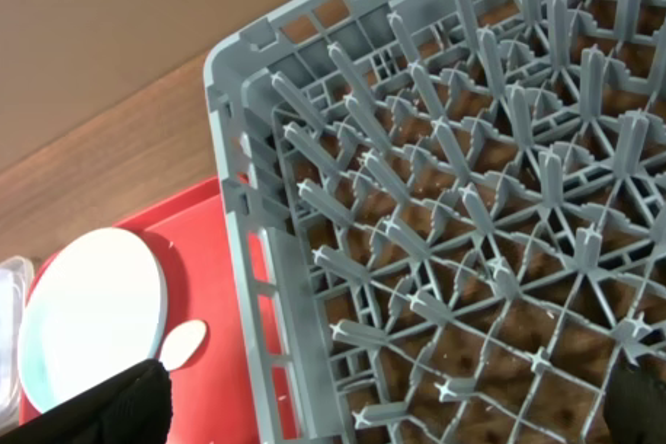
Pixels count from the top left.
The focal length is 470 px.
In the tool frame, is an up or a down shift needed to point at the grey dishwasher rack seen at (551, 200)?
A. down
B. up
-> A
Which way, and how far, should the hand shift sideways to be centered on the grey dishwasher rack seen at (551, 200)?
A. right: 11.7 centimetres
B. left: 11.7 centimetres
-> A
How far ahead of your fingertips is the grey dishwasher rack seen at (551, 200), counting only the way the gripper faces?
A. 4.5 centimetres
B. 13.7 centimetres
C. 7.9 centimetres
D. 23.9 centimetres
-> D
